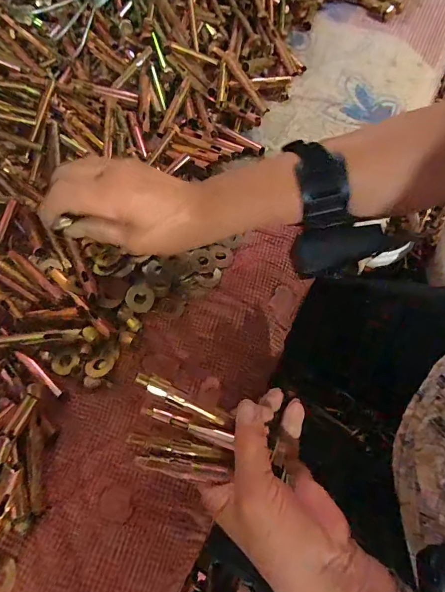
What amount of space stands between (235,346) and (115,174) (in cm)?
16.8

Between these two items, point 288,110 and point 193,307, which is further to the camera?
point 288,110

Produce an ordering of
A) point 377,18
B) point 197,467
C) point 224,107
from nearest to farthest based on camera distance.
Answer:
point 197,467, point 224,107, point 377,18

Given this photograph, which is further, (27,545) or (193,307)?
(193,307)

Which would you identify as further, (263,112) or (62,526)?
(263,112)

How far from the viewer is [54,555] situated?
9.90 inches

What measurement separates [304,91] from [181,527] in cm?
46.5

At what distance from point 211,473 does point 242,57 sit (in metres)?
0.481

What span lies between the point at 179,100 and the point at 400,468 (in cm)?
45.1

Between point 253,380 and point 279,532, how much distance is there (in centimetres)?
12.1

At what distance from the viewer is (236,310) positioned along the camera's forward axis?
0.331 m

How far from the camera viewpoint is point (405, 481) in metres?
0.343

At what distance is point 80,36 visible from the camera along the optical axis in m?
0.480

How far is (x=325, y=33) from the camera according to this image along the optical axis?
51.0cm

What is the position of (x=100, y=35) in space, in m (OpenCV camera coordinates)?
(-0.163, -0.348, 0.479)

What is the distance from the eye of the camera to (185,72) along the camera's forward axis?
44.4cm

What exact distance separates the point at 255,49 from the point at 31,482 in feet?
1.734

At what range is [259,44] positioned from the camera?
0.472m

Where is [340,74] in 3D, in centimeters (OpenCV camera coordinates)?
(14.7, -27.8, 45.0)

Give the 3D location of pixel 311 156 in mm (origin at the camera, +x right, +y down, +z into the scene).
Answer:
(66, -105, 273)

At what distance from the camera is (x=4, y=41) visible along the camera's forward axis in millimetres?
449

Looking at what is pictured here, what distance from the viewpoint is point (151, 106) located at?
44.6cm

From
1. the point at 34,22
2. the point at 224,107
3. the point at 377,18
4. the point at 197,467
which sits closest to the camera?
the point at 197,467
